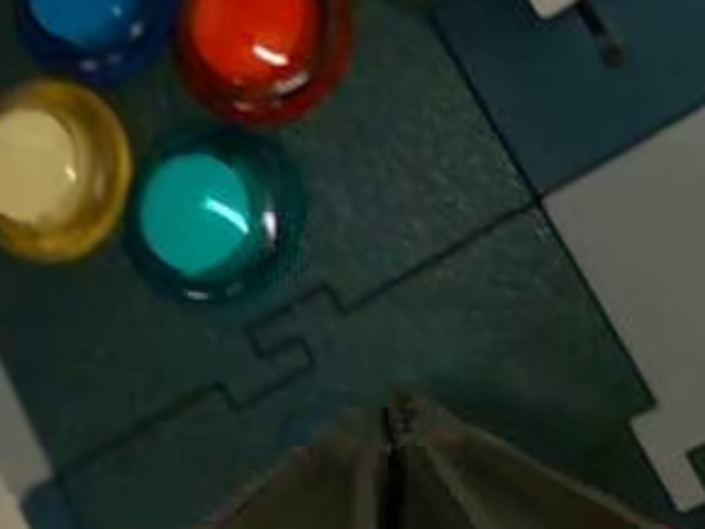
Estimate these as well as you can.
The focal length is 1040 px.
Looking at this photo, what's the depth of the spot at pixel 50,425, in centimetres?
Around 19.0 cm.

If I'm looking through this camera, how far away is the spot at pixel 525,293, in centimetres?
Around 17.1 cm.

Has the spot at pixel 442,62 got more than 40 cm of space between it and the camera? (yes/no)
No.

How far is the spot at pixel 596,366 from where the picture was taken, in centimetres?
Around 16.8 cm.

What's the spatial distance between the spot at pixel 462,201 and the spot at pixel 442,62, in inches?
Around 0.9 in.

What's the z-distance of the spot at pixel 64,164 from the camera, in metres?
Around 0.183 m.

